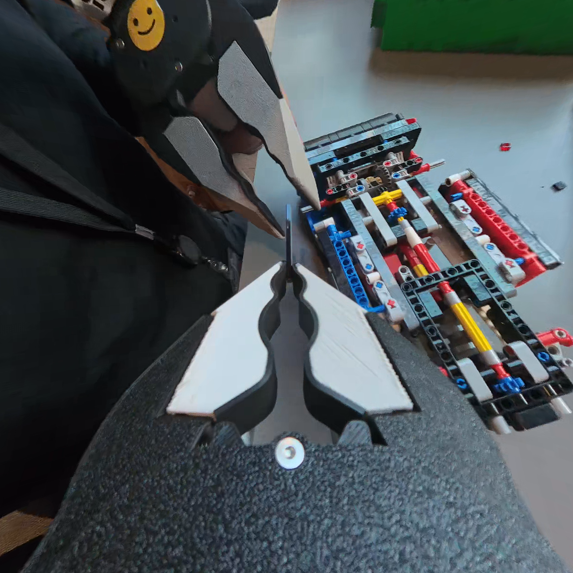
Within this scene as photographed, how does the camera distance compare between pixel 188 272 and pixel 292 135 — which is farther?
pixel 188 272

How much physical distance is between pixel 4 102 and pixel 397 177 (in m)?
0.264

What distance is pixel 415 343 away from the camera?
168 mm

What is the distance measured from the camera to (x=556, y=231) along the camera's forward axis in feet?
0.773

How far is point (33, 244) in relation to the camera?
0.487 ft

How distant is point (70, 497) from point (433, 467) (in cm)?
7.2

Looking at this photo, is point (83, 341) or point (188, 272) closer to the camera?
point (83, 341)

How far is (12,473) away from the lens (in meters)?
0.141

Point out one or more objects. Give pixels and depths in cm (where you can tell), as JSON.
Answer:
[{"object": "lego chassis", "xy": [447, 266]}, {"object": "green bin", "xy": [479, 18], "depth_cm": 30.1}]

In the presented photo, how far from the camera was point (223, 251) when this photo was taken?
0.968 feet

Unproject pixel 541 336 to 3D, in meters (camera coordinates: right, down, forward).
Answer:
(0.154, 0.030, 0.149)

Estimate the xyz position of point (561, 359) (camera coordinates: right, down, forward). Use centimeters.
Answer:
(16.4, 4.4, 14.7)

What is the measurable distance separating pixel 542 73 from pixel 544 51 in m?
0.035

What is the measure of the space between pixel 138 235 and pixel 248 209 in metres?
0.101

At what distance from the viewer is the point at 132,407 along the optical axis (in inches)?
2.53

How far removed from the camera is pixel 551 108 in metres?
0.286

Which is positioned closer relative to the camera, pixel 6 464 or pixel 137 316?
pixel 6 464

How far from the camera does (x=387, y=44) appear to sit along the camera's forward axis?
0.354 metres
